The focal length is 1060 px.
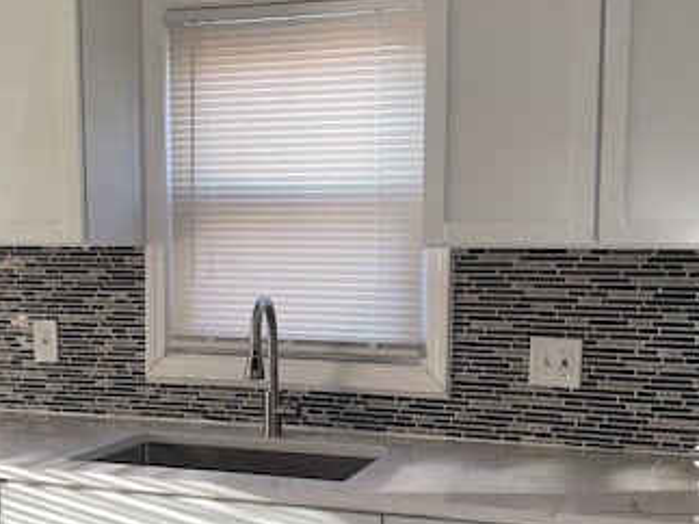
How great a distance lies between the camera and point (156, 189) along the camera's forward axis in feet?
9.21

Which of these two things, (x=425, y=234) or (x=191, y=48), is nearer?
(x=425, y=234)

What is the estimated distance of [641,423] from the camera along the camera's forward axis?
7.92ft

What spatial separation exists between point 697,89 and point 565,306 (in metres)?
0.61

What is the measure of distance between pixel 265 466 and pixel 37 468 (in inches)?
22.5

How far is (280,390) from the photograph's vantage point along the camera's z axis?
2704 mm

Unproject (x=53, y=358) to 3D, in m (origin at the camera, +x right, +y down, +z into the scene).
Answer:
(-0.82, 0.27, 2.92)

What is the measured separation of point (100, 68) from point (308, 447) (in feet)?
3.44

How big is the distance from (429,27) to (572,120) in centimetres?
36

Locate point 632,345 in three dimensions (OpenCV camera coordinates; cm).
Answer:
(64, 19, 242)

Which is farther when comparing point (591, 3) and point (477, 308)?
point (477, 308)

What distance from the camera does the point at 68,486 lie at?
7.26 feet

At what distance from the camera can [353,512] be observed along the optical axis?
6.61 feet

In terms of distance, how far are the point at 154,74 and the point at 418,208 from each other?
789 mm

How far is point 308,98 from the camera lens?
270 centimetres

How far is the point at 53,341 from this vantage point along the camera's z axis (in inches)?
115

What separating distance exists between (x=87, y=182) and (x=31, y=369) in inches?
26.8

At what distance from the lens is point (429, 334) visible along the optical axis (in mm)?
2597

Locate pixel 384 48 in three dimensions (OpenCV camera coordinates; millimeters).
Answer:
(83, -514, 2622)

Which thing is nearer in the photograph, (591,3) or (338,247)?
(591,3)

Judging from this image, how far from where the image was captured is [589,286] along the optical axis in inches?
96.6
